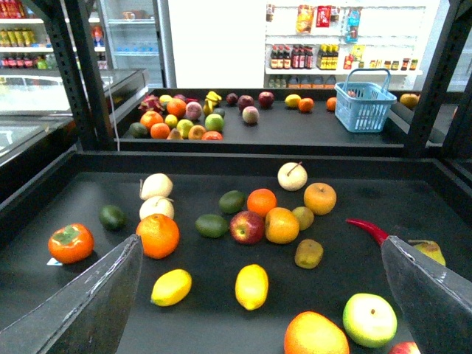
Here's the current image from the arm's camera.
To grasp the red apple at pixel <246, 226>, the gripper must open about 3 inches.
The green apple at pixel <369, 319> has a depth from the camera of 19 inches.
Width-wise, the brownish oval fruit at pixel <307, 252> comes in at 2 inches.
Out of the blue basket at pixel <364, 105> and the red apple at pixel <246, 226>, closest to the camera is the red apple.
